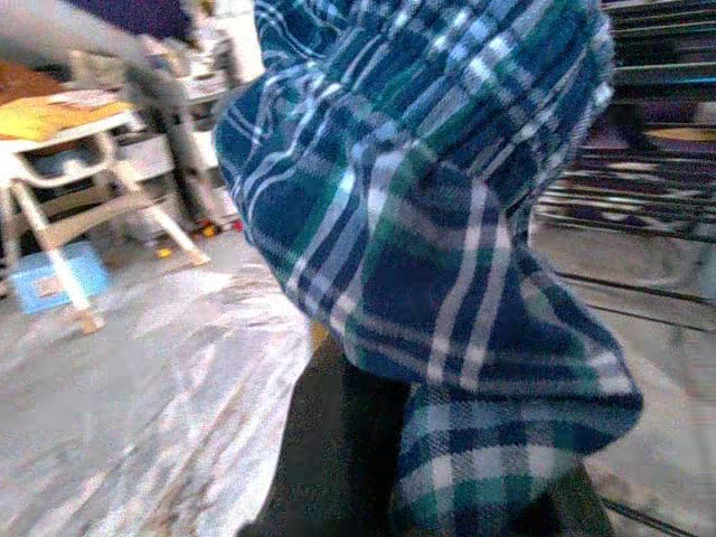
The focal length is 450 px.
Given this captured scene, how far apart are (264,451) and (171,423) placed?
0.886ft

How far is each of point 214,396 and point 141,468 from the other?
0.747 ft

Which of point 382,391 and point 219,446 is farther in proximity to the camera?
point 219,446

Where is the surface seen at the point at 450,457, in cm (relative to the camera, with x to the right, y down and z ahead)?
(1.3, 2.6, 6.0)

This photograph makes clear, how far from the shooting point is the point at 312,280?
71 mm

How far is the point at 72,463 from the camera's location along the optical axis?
1.071 metres

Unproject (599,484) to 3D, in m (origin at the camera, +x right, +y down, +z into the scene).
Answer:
(0.485, 0.440, 0.898)

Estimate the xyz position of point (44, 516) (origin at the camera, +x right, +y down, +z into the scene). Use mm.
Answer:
(-667, 540, 974)

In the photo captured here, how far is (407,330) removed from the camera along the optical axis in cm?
6.2

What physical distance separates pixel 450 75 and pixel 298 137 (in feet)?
0.092

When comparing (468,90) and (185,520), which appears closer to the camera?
(468,90)

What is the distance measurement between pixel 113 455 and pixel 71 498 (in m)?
0.110

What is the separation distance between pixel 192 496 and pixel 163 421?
240 millimetres

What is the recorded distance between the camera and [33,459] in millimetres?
1091

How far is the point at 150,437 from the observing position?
1.104m

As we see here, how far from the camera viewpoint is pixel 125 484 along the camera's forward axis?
1.010m

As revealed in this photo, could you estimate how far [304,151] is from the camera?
76 millimetres

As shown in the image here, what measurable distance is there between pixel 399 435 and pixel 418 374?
1.1 cm

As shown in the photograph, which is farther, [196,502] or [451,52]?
[196,502]

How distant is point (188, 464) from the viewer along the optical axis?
1033mm

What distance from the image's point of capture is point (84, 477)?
1037 millimetres
